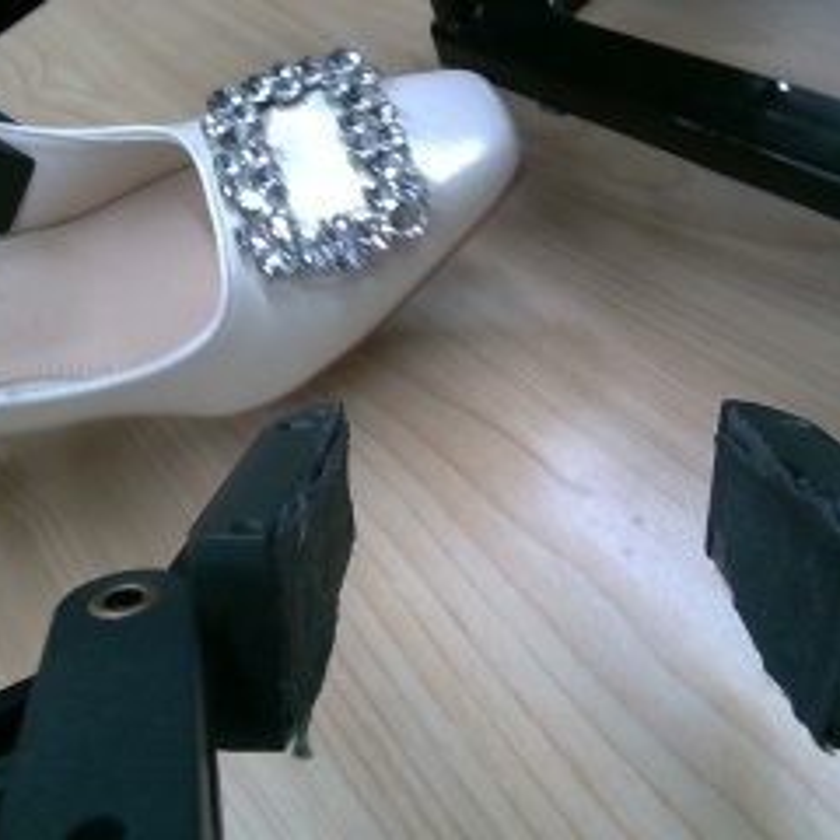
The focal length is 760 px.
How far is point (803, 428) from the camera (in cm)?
9.3
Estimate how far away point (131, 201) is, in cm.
19.5
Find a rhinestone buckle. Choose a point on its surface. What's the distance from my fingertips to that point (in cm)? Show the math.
Where the fingertips would meet: at (530, 477), depth ≈ 11.2 cm
Rhinestone buckle: at (288, 246), depth ≈ 16.2 cm
Forward = object depth - fingertip depth = 16.2 - 11.2 = 5.0 cm
Right of the fingertips ≈ -4.8 cm
Down from the fingertips ≈ -4.6 cm
Total distance = √(forward² + right² + down²) = √(5.0² + (-4.8)² + (-4.6)²) = 8.3 cm
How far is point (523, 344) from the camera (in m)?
0.210
